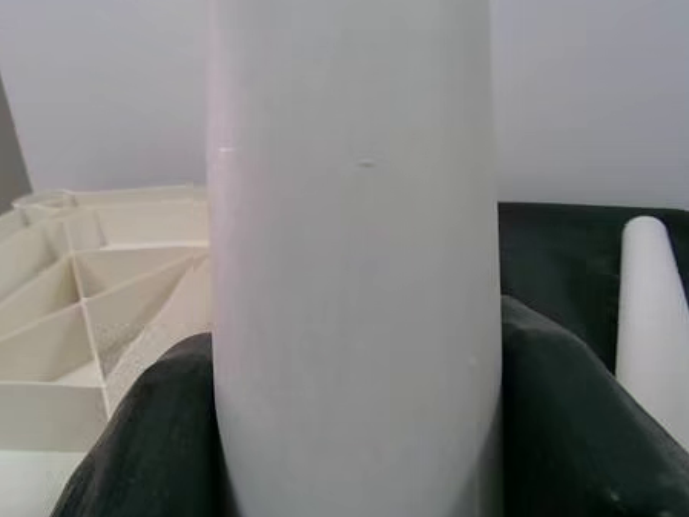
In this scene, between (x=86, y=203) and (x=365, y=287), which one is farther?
(x=86, y=203)

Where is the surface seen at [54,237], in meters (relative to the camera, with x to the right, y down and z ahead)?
(-0.228, -0.017, 0.474)

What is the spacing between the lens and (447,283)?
0.066 m

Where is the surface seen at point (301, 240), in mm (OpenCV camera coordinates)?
(-4, -2, 64)

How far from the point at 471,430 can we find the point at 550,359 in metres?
0.012

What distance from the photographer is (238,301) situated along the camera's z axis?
67 millimetres

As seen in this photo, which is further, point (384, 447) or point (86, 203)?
point (86, 203)

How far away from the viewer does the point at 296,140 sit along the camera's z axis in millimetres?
65

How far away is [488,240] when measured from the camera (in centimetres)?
7.0

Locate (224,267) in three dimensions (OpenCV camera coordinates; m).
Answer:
(-0.014, 0.001, 0.070)

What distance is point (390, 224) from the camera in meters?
0.064

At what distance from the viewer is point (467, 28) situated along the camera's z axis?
0.070 m

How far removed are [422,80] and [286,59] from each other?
14 millimetres

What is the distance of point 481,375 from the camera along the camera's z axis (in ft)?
0.222

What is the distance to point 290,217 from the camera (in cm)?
6.5

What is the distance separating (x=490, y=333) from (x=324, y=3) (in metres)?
0.039

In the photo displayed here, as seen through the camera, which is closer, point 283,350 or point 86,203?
point 283,350

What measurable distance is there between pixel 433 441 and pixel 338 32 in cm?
4.3

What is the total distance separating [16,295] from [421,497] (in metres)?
0.370

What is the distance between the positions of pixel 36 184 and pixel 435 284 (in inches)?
28.65

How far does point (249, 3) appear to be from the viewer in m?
0.068
